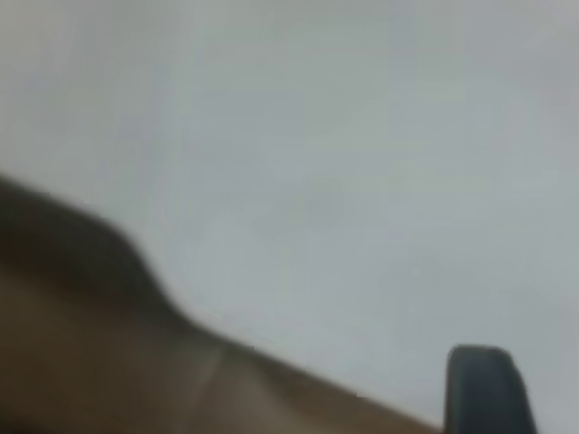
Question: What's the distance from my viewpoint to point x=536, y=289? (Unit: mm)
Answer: Approximately 405 millimetres.

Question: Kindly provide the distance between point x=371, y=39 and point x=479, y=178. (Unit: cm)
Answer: Roughly 7.8 centimetres.

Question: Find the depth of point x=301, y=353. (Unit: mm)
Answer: 402 millimetres.

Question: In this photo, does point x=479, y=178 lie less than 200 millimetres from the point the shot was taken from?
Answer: No

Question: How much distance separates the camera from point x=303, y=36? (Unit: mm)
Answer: The depth is 429 millimetres.

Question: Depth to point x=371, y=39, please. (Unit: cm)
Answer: About 42.8 centimetres.

